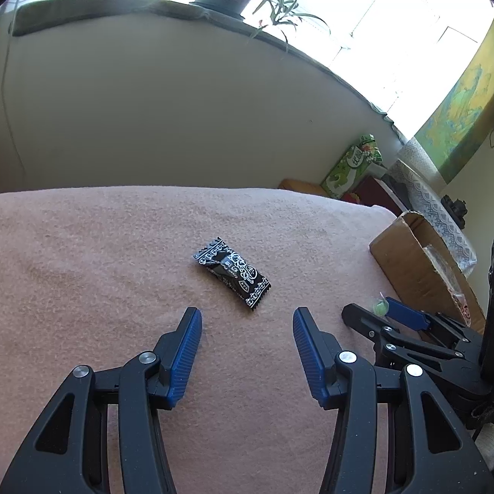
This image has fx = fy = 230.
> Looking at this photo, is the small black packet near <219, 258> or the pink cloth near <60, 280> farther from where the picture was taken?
Probably the small black packet.
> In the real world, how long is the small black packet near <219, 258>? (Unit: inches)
I'd guess 1.9 in.
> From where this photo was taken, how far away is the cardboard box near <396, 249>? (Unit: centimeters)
Depth: 22.8 cm.
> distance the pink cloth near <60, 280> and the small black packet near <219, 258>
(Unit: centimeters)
Approximately 10.0 cm.
